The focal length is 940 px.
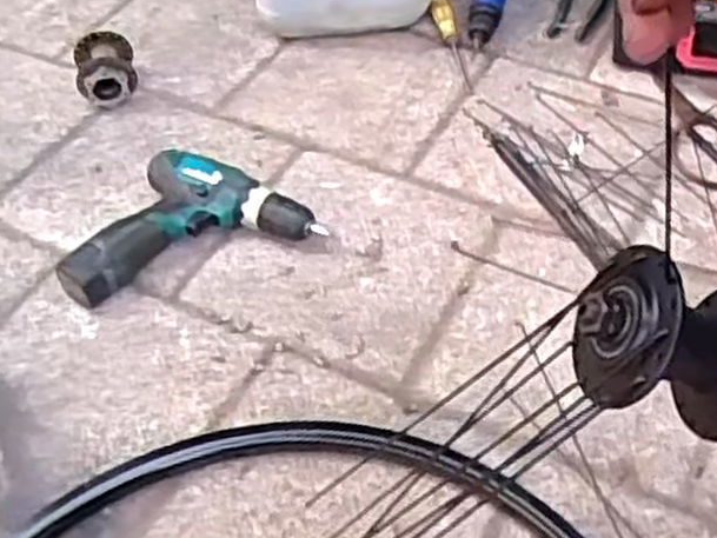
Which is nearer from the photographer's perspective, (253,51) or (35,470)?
(35,470)

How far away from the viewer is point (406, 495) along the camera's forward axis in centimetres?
78.7

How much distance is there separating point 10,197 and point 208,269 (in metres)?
0.245

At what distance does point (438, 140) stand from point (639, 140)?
0.228 meters

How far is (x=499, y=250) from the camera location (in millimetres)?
956

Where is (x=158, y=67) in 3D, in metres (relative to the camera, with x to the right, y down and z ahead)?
(-0.244, -0.248, 1.153)

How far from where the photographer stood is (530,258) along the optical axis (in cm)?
94.6

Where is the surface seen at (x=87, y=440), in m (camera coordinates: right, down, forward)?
(-0.226, 0.141, 0.837)

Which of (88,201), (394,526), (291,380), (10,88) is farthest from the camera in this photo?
(10,88)

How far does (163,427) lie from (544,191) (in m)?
0.457

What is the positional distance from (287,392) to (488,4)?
23.87 inches

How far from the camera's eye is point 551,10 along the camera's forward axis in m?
1.207

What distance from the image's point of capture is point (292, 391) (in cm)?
85.2

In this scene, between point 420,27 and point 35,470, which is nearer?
point 35,470

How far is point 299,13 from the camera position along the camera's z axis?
115.1 cm

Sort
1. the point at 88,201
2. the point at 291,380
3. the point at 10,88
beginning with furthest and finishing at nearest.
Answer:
1. the point at 10,88
2. the point at 88,201
3. the point at 291,380

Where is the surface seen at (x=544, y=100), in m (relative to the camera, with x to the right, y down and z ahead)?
(0.223, -0.202, 1.103)

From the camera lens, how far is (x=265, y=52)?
1.175m

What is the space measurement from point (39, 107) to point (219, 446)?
523mm

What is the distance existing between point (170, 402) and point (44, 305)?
0.564 feet

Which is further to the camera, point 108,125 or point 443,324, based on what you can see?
point 108,125

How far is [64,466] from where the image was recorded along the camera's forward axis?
32.42 inches

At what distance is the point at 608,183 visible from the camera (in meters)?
1.003
